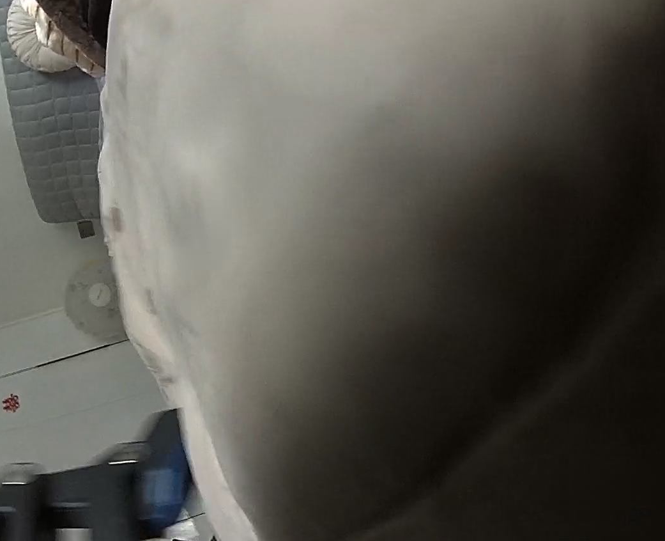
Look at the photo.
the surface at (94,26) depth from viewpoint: 25.0 cm
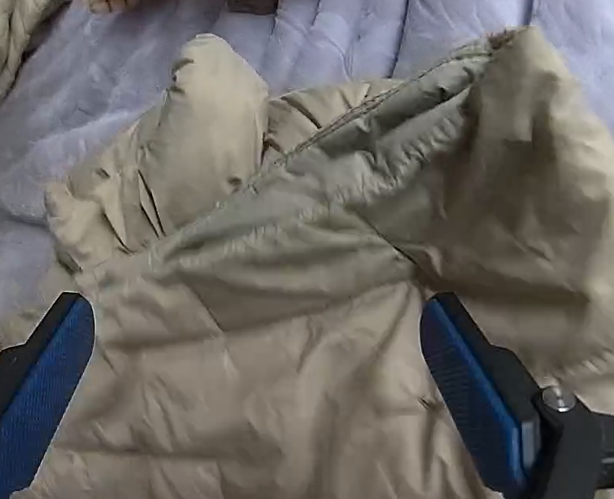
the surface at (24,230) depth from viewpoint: 53.9 cm
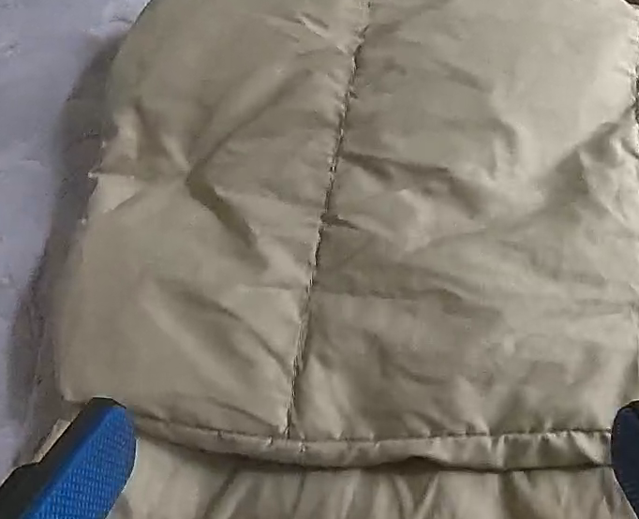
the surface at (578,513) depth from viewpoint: 13.9 cm
